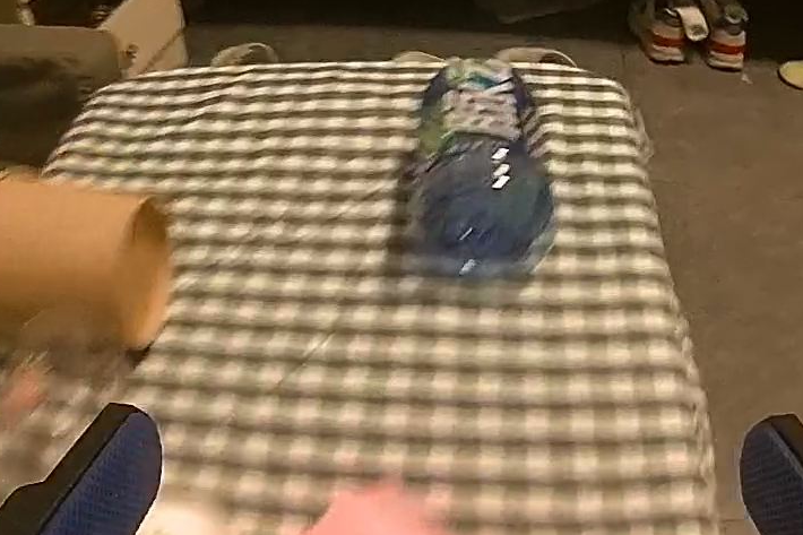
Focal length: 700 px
What should the robot do to move the blue plastic package at <478, 166> to where the paper cup at <66, 262> is? Give the distances along the camera's left/right, up/down and forward/back. In cm, please. Positive means right and down and forward. (-18.4, 4.4, -5.2)
Does the width of the blue plastic package fall short of 10 centimetres? yes
